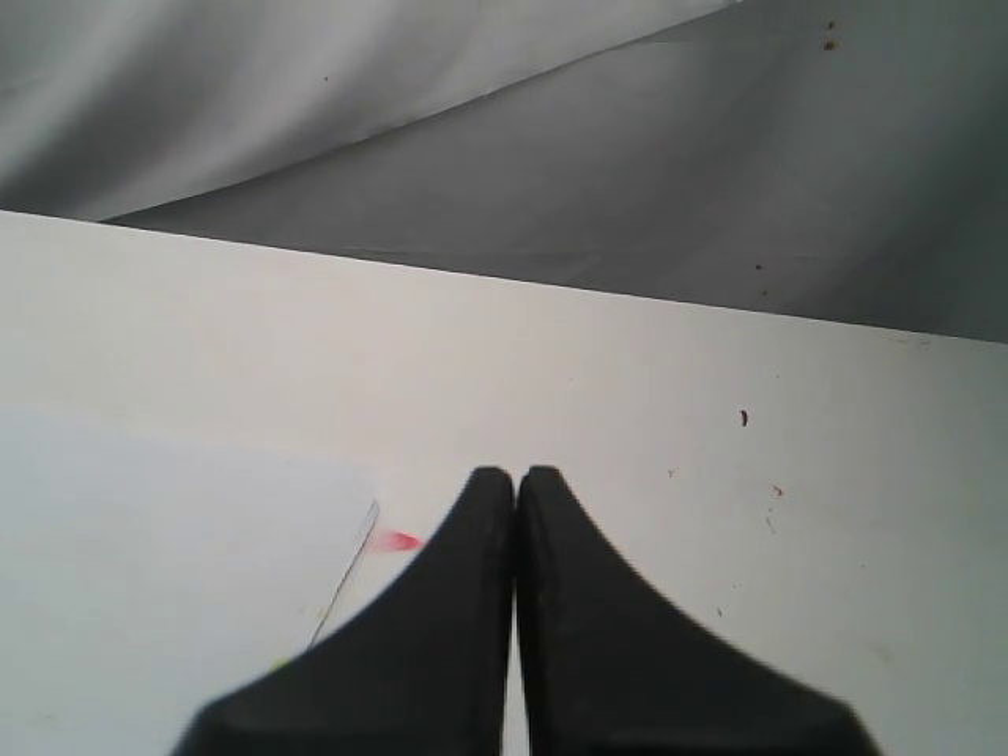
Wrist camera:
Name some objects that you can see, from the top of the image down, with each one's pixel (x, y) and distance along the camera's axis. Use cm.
- gray fabric sheet: [109, 109], 90.8 cm
- gray fabric sheet: [846, 161], 79.7 cm
- white paper sheet: [144, 581], 40.8 cm

